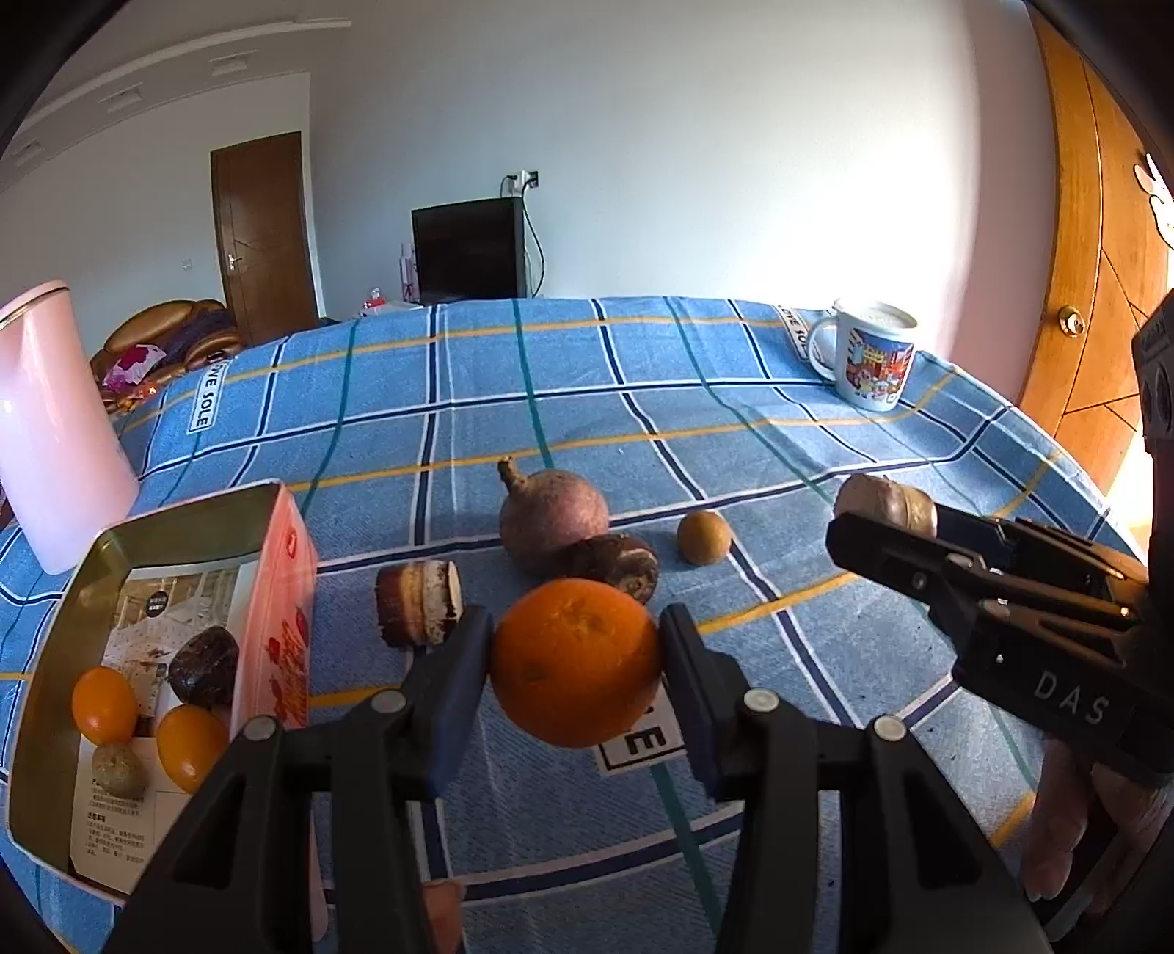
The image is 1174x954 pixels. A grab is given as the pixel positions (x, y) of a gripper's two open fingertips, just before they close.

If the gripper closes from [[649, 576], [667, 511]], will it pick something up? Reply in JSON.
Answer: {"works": false, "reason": "slips"}

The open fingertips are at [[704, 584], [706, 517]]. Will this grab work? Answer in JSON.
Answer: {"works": true}

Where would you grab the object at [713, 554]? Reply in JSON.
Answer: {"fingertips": [[630, 535], [771, 561]]}

